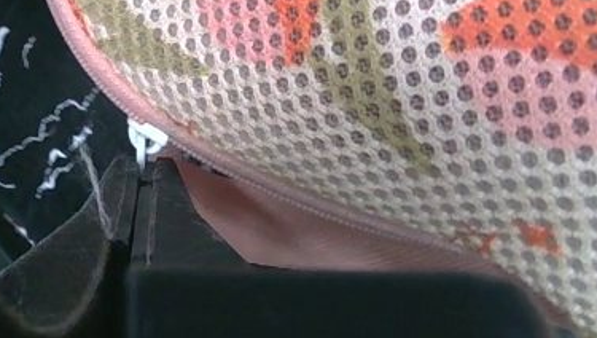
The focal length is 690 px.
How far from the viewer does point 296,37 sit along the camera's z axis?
110mm

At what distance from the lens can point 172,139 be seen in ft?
0.42

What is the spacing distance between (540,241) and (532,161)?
0.038ft

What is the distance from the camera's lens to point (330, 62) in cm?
10.8

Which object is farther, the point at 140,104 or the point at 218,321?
the point at 140,104

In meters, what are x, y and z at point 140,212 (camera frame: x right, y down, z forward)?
(-0.028, 0.008, 0.120)

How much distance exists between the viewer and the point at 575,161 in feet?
0.33

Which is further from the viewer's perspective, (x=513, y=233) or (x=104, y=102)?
(x=104, y=102)

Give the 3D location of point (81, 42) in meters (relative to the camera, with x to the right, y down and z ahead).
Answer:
(-0.041, -0.024, 0.125)

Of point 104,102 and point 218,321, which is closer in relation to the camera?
point 218,321

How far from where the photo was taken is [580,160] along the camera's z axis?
0.10 metres

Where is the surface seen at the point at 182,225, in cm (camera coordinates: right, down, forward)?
(-1.7, 0.8, 10.2)

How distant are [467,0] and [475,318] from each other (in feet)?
0.24

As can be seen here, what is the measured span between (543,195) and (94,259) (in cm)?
6.1

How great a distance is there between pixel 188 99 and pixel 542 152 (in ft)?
0.18

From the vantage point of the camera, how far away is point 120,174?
0.13 metres

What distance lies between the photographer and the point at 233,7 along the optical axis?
113 mm

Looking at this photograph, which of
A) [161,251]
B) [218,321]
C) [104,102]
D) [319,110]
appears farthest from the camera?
[104,102]

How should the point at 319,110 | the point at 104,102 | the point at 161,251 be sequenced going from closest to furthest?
the point at 161,251 < the point at 319,110 < the point at 104,102

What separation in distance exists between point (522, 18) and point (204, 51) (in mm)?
49

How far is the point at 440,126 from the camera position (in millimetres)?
105

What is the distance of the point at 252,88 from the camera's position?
0.11 metres

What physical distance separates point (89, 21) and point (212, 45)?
0.03 metres
